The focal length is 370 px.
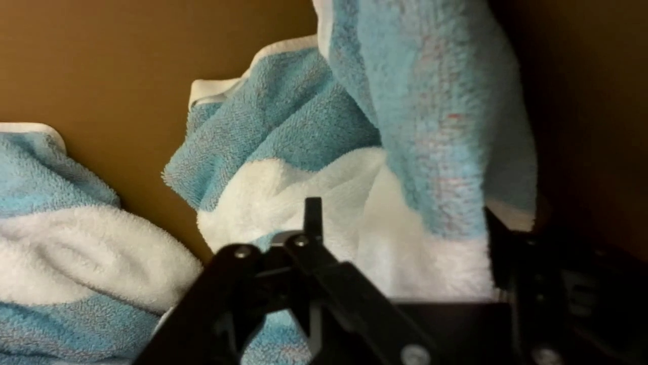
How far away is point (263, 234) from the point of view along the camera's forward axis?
0.22 meters

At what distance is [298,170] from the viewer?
234 millimetres

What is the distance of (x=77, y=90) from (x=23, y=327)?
0.16 meters

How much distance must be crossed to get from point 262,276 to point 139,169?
20.9cm

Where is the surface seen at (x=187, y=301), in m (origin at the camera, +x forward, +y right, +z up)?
(0.094, -0.035, -0.030)

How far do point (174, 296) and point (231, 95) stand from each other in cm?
15.8

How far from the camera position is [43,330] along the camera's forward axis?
0.731 ft

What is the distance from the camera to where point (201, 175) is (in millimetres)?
246

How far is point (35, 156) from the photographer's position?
10.27 inches

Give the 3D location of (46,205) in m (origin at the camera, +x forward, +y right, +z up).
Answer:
(0.240, -0.180, -0.014)

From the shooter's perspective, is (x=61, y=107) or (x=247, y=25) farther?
(x=61, y=107)

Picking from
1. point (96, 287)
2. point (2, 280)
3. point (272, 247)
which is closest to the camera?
point (272, 247)

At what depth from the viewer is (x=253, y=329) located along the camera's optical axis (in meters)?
0.12

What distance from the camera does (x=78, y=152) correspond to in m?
0.28

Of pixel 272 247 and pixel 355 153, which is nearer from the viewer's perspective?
pixel 272 247

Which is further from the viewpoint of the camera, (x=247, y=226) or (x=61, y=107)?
(x=61, y=107)

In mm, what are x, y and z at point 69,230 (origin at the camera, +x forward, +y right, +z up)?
(245, -169, -31)

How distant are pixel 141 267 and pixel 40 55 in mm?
168

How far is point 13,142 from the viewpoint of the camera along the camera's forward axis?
26.3cm

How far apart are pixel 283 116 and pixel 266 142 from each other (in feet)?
0.07

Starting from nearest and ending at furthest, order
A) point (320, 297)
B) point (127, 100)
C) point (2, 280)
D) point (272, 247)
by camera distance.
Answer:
point (320, 297) → point (272, 247) → point (2, 280) → point (127, 100)

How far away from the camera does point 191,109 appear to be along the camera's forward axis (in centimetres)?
25.5

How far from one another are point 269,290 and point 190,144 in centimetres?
15.5
